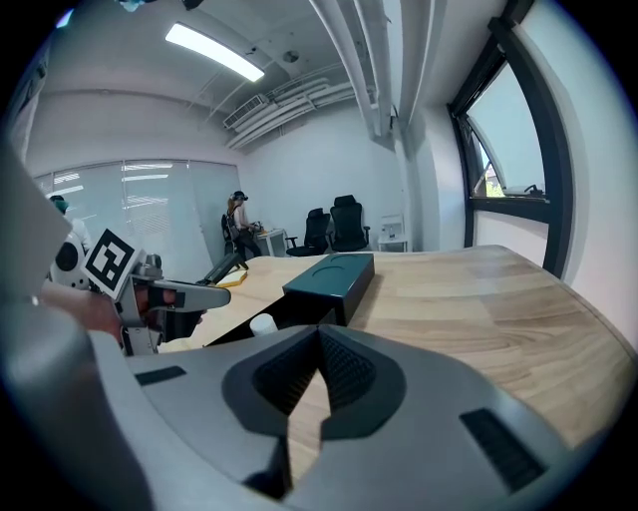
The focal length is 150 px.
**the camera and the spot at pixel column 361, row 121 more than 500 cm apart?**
No.

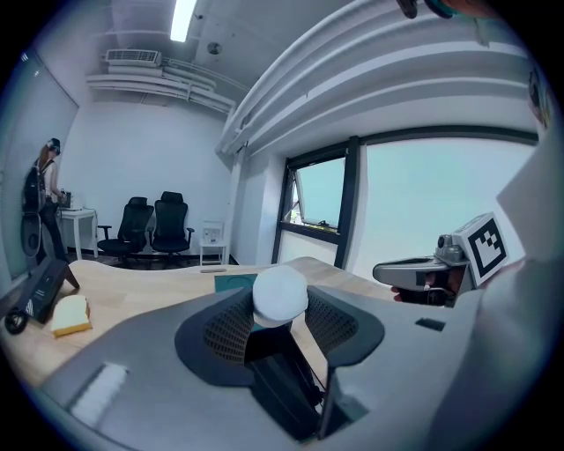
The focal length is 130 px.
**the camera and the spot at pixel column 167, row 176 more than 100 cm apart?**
Yes.

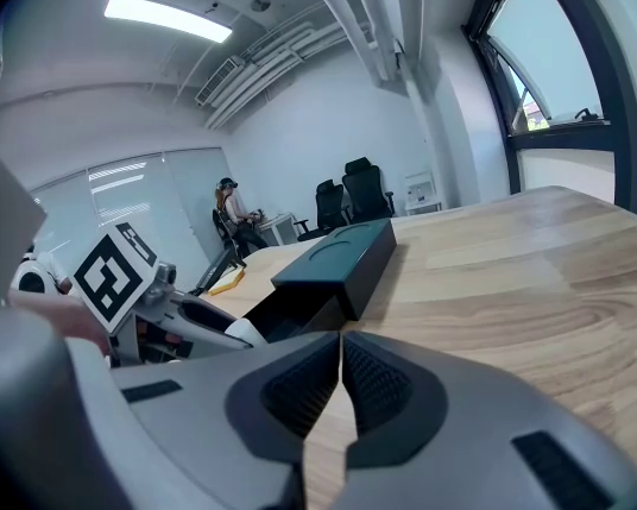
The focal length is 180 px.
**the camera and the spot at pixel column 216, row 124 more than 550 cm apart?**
No.

